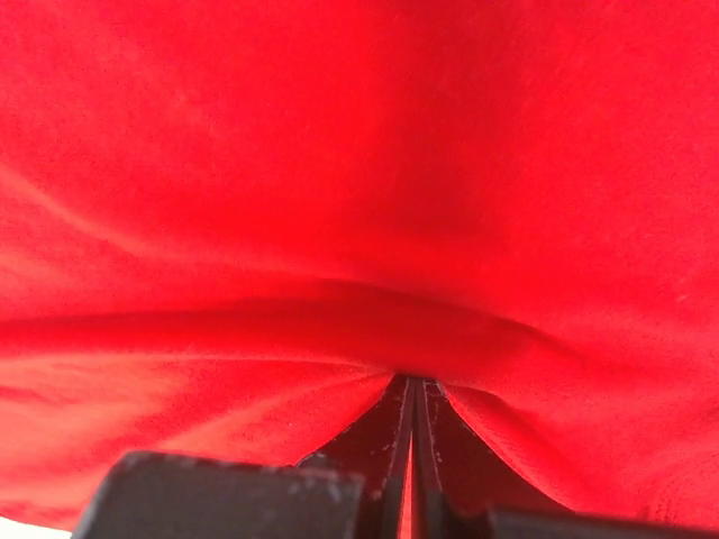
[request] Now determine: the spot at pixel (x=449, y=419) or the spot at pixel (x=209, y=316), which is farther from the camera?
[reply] From the camera's viewpoint, the farther of the spot at pixel (x=449, y=419) and the spot at pixel (x=209, y=316) is the spot at pixel (x=209, y=316).
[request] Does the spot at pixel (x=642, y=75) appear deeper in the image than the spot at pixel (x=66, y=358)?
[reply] No.
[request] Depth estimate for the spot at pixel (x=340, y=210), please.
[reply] The depth at the spot at pixel (x=340, y=210) is 5.2 in.
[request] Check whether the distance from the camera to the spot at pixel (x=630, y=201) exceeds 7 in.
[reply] No.
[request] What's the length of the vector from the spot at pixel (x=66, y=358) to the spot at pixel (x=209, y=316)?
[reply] The distance from the spot at pixel (x=66, y=358) to the spot at pixel (x=209, y=316) is 2.4 in.
